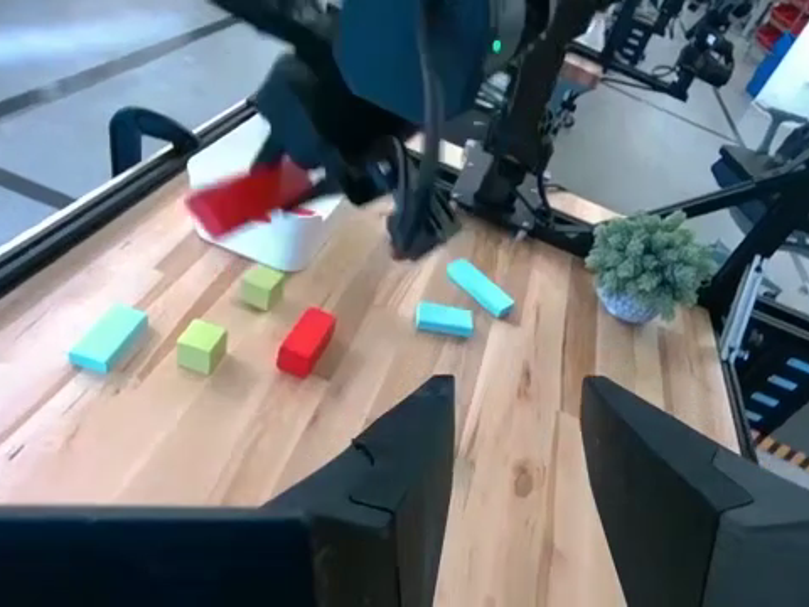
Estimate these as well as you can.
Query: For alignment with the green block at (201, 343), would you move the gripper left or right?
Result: left
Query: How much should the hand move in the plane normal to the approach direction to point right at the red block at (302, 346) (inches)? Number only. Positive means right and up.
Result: (-6.4, -5.4)
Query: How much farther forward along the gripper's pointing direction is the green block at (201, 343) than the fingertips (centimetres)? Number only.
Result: 31.0
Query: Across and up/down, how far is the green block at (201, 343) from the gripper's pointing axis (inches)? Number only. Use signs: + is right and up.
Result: (-9.3, -4.8)
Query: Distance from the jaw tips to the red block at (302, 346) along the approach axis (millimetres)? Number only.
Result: 338
